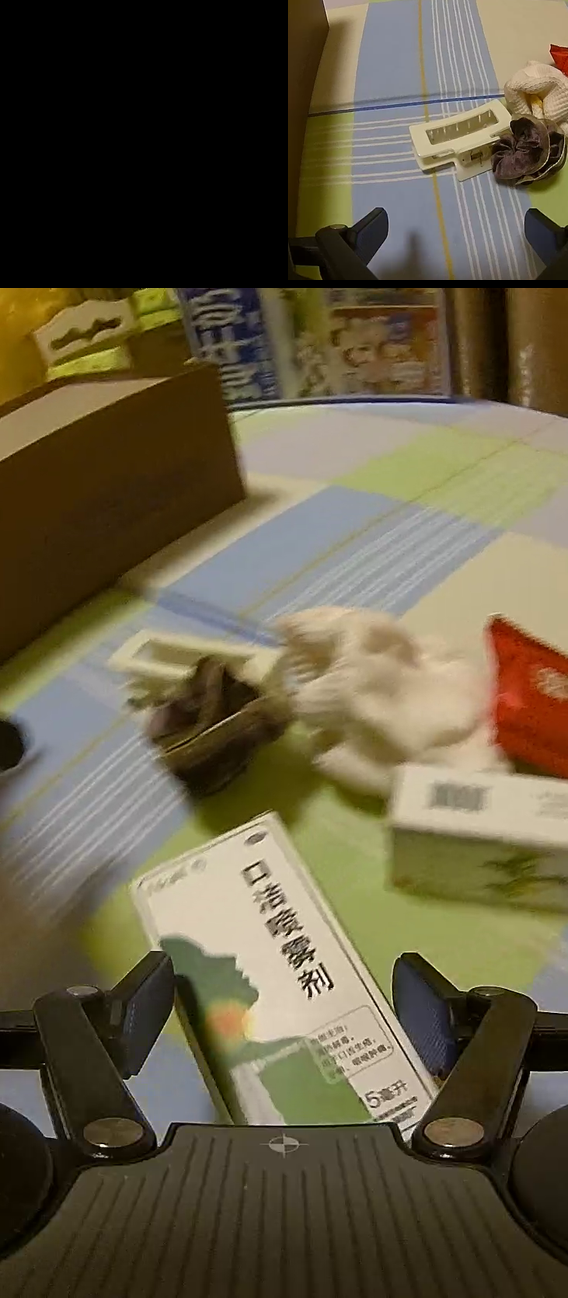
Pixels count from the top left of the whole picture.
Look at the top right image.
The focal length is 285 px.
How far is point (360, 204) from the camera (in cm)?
21.3
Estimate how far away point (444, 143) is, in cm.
21.7
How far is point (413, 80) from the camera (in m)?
0.28
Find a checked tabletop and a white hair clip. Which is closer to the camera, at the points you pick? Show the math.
Checked tabletop: pixel (448, 27), depth ≈ 32.1 cm
White hair clip: pixel (460, 138), depth ≈ 22.1 cm
Comparison: 22.1 < 32.1
Closer to the camera: white hair clip
